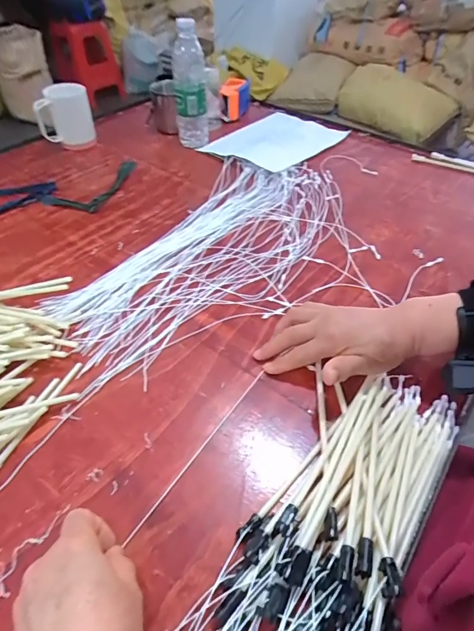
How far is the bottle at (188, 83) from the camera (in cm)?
74.9
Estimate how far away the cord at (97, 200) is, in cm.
69.1
